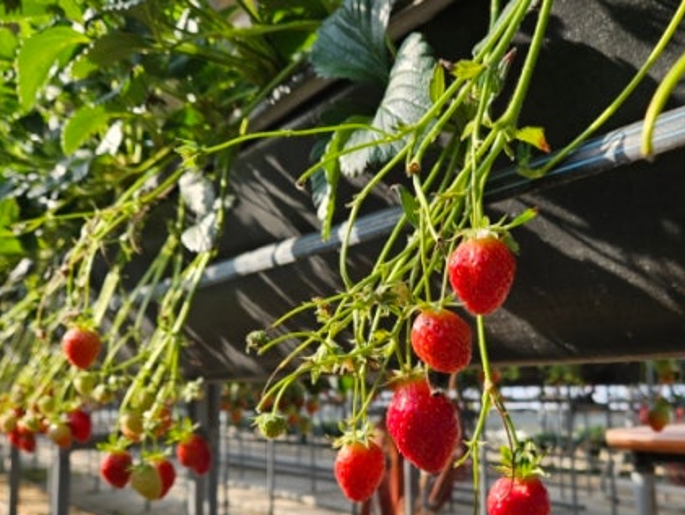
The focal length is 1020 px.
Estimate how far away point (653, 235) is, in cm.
47.0
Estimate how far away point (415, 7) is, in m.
0.520
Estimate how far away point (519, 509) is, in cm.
39.1
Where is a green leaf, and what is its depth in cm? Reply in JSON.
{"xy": [394, 108], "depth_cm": 46.4}
